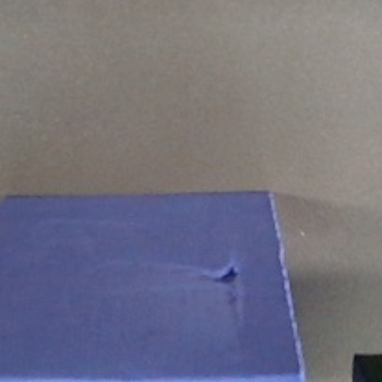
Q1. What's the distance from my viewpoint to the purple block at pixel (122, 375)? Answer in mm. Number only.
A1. 103

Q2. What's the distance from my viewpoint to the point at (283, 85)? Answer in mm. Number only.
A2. 144

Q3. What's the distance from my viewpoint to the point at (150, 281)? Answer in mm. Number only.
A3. 125

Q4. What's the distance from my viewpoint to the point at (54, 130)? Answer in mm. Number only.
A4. 147

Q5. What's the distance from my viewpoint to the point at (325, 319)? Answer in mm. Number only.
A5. 170

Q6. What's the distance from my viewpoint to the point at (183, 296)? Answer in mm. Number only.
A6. 120

